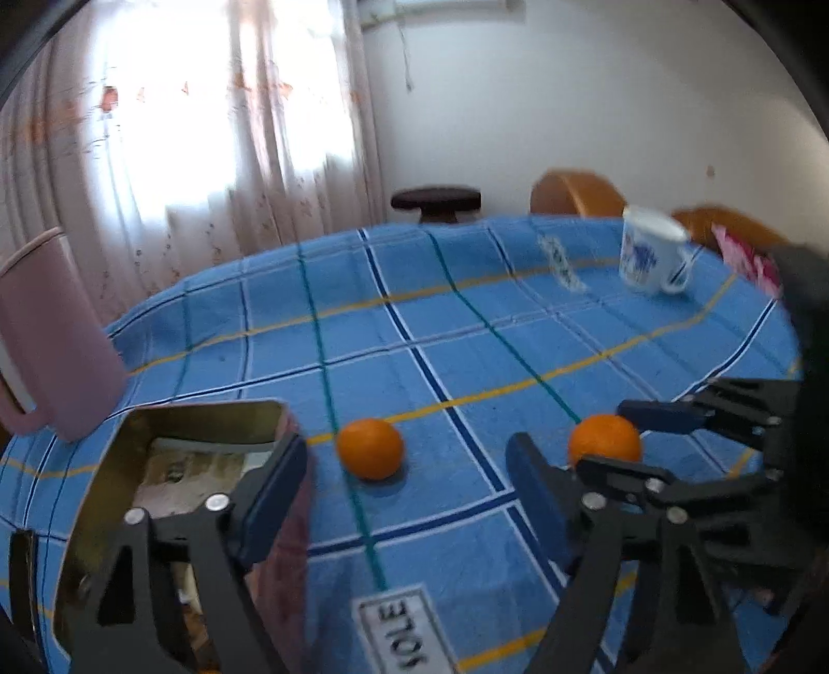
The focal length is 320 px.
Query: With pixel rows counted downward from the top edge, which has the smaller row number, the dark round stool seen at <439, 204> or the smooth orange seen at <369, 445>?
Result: the dark round stool
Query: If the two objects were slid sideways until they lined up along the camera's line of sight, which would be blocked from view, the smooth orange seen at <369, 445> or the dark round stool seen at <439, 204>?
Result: the dark round stool
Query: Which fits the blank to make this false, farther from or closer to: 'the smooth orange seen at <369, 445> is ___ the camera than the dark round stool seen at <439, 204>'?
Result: farther from
